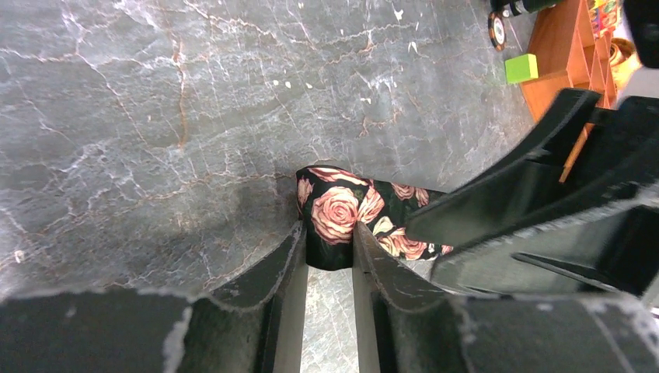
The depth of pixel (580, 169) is 6.9 inches.
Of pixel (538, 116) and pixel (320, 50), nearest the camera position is pixel (320, 50).
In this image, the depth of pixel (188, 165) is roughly 5.2 inches.
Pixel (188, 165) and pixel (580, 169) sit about 7.6 inches from each other.
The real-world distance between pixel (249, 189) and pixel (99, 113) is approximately 2.4 inches.
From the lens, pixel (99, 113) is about 4.5 inches away.
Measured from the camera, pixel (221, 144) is 5.6 inches away.
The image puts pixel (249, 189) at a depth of 5.9 inches.
